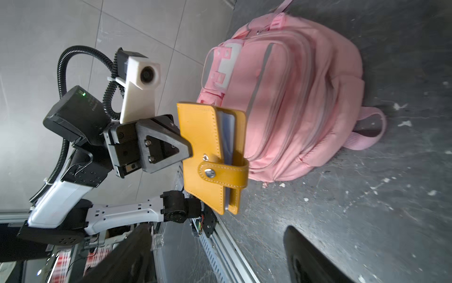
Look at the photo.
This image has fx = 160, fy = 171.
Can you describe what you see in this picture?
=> A robot arm's gripper is holding a yellow wallet in front of a pink backpack on a grey surface, with dark gripper fingers at the bottom edge.
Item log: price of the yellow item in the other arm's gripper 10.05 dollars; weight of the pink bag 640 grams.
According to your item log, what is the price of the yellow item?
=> 10.05 dollars
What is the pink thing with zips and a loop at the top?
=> It is a pink backpack.
What is the true length of the yellow snap-strap wallet at column 205, row 151, not its size in pixels?
=> 10.3 cm
